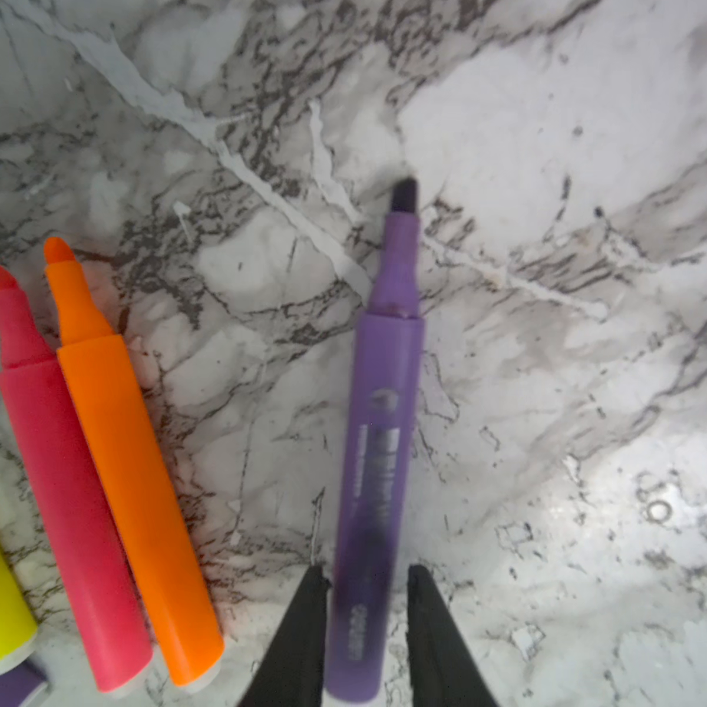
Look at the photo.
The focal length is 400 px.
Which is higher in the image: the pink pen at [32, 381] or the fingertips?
The pink pen at [32, 381]
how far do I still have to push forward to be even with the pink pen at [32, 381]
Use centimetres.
3.1 cm
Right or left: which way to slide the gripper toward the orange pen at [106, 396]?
Left
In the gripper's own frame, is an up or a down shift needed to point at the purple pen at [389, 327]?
Up
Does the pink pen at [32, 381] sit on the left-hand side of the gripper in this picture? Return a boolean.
True
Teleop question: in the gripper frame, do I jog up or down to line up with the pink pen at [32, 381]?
Up
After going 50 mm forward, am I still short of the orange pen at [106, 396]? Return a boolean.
False
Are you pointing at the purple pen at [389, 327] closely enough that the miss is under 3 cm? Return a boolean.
False
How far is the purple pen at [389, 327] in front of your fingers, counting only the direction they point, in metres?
0.015 m
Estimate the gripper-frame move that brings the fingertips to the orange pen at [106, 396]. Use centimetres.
6.6 cm left, 3.4 cm up, 2.5 cm forward
